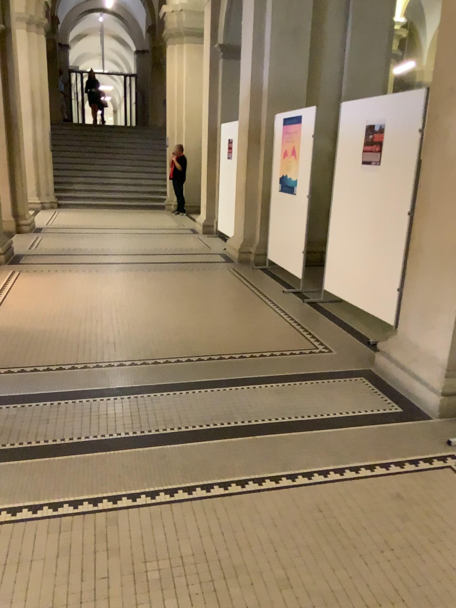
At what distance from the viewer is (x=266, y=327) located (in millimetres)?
4316

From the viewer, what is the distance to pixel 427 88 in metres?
3.10

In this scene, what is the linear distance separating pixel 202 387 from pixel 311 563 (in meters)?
1.53

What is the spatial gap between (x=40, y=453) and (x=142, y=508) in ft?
2.11

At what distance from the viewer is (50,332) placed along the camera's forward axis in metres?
4.04

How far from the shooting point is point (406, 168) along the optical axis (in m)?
3.89

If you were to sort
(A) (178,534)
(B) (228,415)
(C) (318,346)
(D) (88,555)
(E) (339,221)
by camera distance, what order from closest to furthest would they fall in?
1. (D) (88,555)
2. (A) (178,534)
3. (B) (228,415)
4. (C) (318,346)
5. (E) (339,221)

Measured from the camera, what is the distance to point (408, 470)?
7.90 feet

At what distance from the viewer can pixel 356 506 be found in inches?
85.0

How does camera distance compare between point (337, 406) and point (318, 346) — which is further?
point (318, 346)

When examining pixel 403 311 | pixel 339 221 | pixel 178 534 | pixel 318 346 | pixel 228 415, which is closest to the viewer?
pixel 178 534

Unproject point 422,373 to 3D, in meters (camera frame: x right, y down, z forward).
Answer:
(1.20, 0.46, 3.10)

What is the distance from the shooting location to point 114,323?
14.1 feet

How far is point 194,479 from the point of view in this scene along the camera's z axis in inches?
89.4

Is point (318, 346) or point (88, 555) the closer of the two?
point (88, 555)

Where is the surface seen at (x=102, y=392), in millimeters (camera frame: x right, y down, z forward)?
(-768, 581, 3098)

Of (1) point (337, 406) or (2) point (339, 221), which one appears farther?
(2) point (339, 221)

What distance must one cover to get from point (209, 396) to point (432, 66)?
239cm

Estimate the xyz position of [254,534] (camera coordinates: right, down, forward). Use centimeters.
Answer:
(11, 93, 197)

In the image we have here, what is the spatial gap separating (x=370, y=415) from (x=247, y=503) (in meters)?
1.11

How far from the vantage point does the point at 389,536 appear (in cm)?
199

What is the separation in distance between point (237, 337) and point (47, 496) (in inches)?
86.2

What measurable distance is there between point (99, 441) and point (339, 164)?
347 cm
